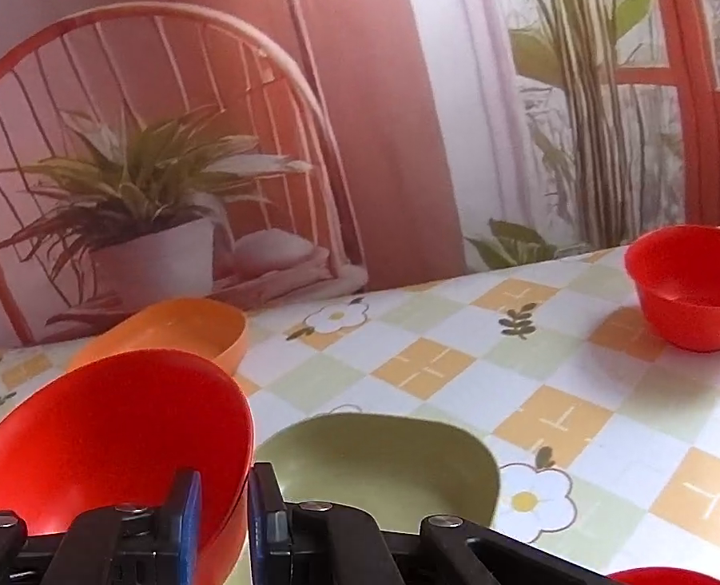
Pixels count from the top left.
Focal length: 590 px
hey which is further back, the small red bowl seen at x=700, y=285 or the orange square dish seen at x=179, y=333
A) the small red bowl B) the orange square dish
Answer: B
Distance from camera to the pale green dish seen at x=387, y=485 minus distance to the large red bowl seen at x=99, y=437: what is it?
A) 0.270 m B) 0.135 m C) 0.067 m D) 0.034 m
Answer: B
Which is at less depth: the flower-print table seen at x=594, y=413 or point x=550, y=532?
A) the flower-print table seen at x=594, y=413 B) point x=550, y=532
Answer: B
Estimate depth: point x=274, y=224.
A) 0.155 m B) 0.316 m C) 1.315 m D) 0.645 m
Answer: D
point x=267, y=573 vs point x=375, y=583, which is further away
A) point x=267, y=573 B) point x=375, y=583
Answer: A
